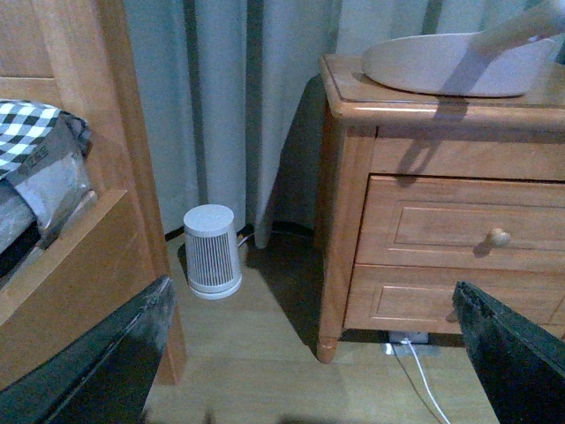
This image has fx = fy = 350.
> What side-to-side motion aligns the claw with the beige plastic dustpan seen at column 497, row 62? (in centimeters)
23.5 right
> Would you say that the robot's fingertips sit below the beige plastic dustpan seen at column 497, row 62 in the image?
yes
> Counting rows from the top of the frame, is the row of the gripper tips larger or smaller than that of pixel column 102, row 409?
smaller
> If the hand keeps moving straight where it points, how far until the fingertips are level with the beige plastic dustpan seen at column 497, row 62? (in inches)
13.8
